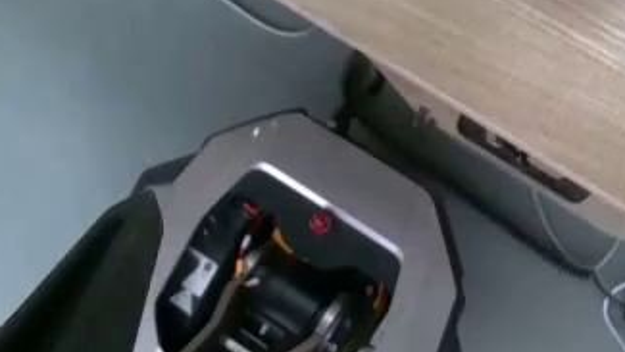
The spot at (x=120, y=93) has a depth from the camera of 1.23 m.
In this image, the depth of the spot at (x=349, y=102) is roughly 1.11 m.
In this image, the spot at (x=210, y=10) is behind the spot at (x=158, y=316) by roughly 0.24 m.
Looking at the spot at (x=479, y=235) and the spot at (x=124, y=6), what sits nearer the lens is the spot at (x=479, y=235).
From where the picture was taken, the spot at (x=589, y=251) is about 0.99 m away.
